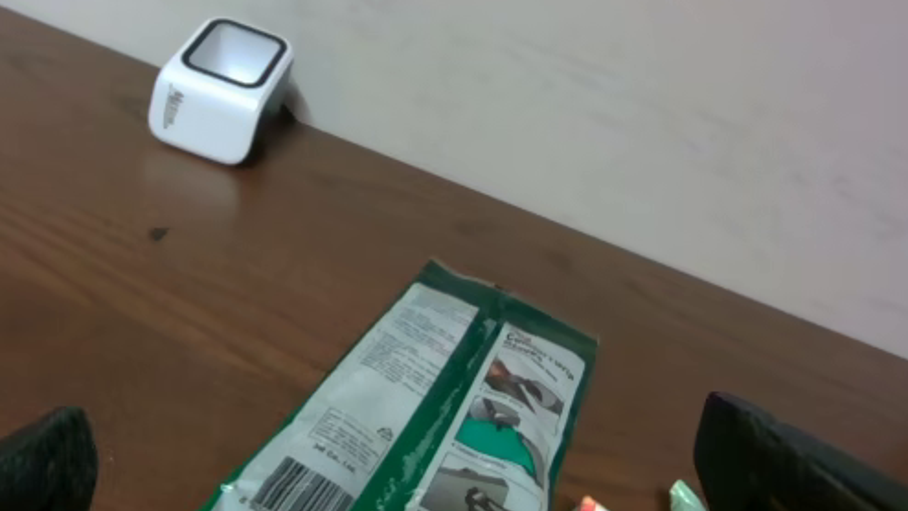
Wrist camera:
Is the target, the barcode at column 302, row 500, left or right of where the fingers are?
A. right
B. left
B
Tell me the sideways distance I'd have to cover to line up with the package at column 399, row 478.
0.6 cm right
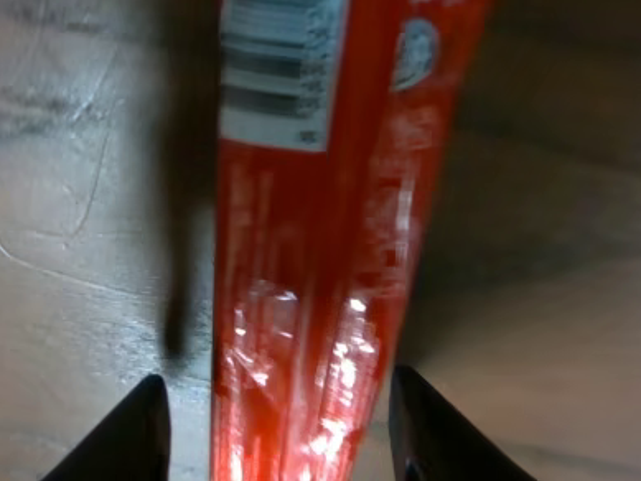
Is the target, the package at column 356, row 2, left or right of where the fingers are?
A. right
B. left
A
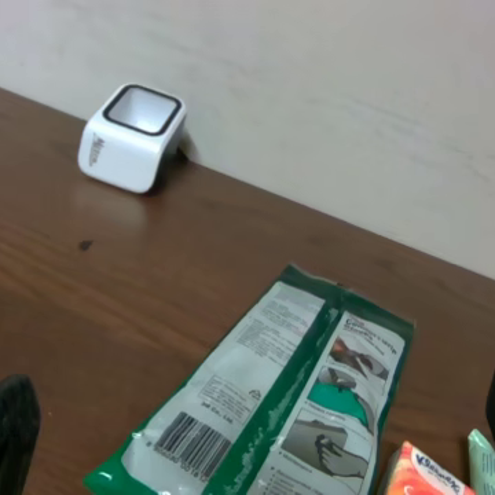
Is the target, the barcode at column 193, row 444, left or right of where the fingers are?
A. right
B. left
B
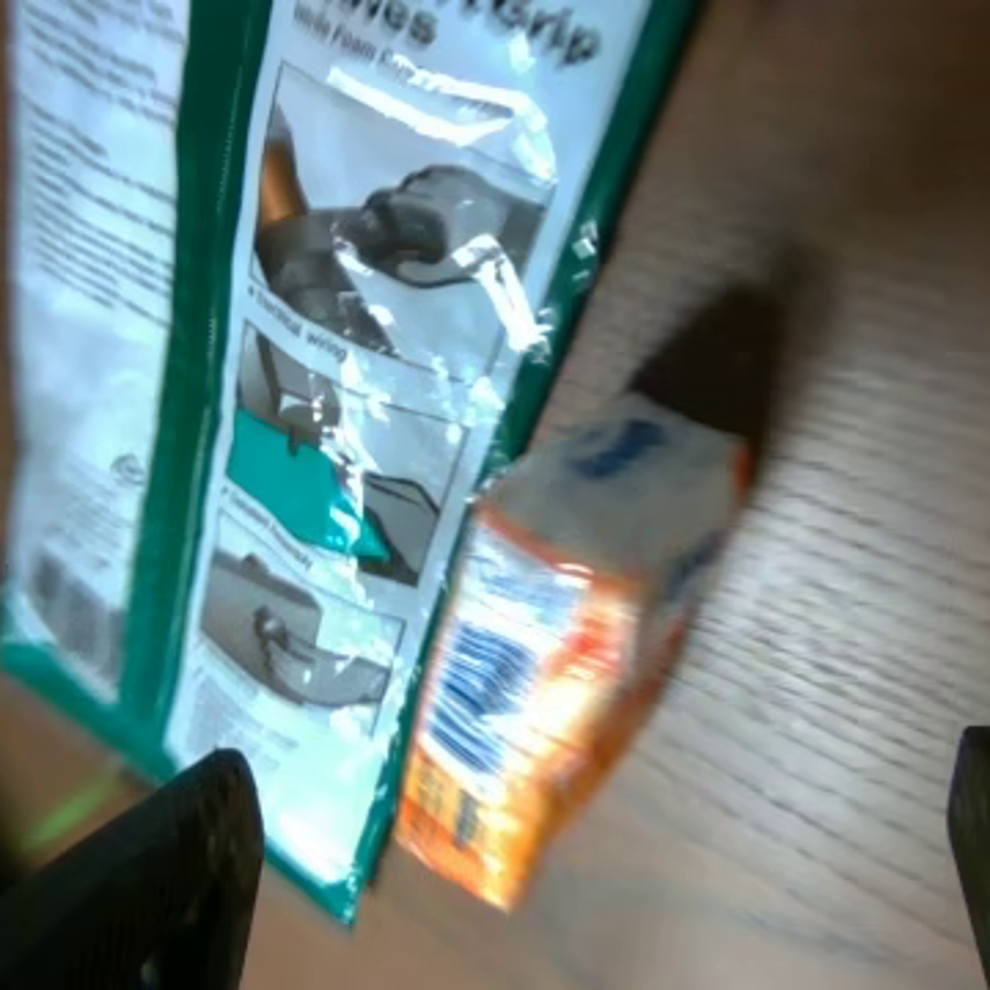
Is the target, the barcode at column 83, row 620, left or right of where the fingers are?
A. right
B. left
B
